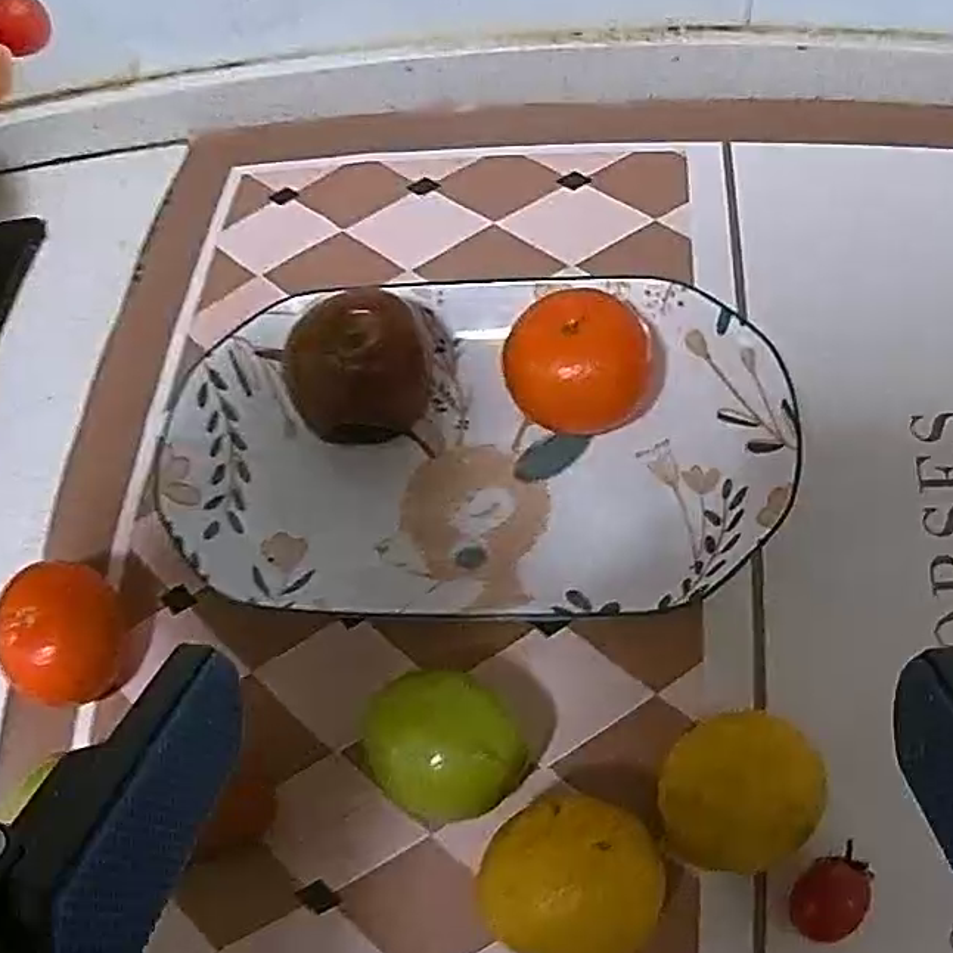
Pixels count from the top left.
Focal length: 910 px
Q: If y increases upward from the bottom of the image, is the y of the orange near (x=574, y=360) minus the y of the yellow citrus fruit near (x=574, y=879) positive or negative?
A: positive
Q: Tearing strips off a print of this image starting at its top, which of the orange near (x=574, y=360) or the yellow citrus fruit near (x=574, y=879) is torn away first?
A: the orange
